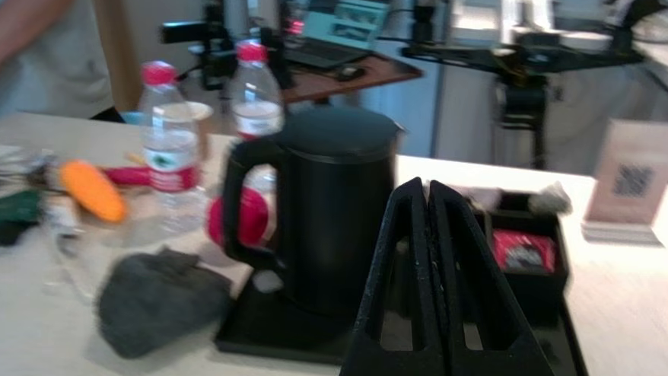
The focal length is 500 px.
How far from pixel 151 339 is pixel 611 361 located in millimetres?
441

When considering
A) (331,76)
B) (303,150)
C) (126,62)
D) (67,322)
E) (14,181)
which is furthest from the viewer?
(126,62)

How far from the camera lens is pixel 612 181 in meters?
0.628

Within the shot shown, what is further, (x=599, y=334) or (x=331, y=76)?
(x=331, y=76)

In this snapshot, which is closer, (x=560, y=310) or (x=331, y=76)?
(x=560, y=310)

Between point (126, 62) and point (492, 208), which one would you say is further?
point (126, 62)

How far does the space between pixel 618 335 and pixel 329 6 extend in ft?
4.941

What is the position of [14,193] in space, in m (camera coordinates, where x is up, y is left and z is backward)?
(-0.010, 0.443, -0.729)

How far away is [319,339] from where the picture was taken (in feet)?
1.588

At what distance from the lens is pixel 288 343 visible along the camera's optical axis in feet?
1.572

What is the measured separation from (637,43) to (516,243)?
1.329m

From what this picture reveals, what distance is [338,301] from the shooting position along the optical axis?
0.502 m

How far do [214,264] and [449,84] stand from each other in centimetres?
157.2

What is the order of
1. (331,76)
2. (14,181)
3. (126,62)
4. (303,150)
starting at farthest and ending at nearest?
(126,62) → (331,76) → (14,181) → (303,150)

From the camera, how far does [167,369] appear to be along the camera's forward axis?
1.509 feet

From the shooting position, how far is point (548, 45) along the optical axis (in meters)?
1.445

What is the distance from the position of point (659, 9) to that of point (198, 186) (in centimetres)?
135.9

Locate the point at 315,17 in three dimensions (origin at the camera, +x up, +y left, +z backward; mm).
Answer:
(582, 57, -1748)

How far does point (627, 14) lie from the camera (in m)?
1.403

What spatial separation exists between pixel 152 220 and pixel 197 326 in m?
0.256

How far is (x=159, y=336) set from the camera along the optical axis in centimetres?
45.9

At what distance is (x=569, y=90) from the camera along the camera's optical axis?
1639 mm

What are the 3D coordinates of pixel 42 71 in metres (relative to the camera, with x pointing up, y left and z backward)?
(0.230, 0.578, -1.058)
